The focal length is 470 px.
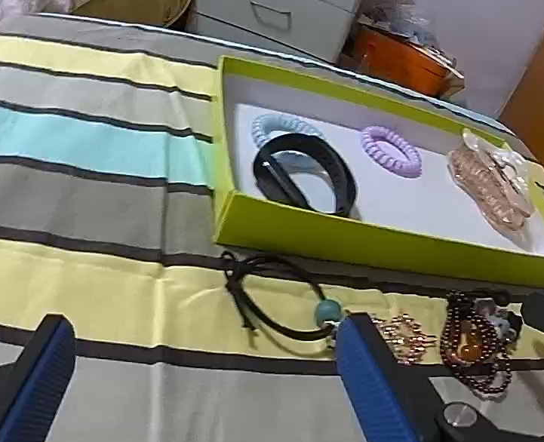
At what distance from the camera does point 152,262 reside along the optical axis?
209mm

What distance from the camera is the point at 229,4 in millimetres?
1029

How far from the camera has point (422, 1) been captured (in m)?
1.33

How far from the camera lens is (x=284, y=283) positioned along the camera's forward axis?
22.9 centimetres

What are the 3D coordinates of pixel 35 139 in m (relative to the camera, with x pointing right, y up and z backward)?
(-0.134, 0.046, -0.237)

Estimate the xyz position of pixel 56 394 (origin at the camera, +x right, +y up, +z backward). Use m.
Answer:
(-0.048, -0.041, -0.093)

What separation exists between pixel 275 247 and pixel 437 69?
1212 mm

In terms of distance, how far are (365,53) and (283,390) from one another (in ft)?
3.75

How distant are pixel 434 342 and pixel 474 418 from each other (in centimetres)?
16.8

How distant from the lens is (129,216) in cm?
22.3

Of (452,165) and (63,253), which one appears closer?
(63,253)

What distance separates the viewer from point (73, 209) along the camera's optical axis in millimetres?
213

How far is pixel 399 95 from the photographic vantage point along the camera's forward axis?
465 mm

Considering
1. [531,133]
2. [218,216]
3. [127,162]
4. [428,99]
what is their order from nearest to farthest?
[218,216]
[127,162]
[428,99]
[531,133]

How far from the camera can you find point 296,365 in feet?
0.65

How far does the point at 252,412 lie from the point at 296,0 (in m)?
1.01

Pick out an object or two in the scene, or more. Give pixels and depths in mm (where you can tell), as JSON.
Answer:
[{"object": "black cord necklace", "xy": [272, 307]}, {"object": "black band", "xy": [305, 175]}, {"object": "dark beaded bracelet", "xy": [475, 348]}, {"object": "orange box", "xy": [407, 58], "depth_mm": 1243}, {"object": "striped table", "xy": [75, 164], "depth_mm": 236}, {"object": "lime-green box", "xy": [362, 243], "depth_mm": 240}]

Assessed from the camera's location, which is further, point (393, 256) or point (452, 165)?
point (452, 165)
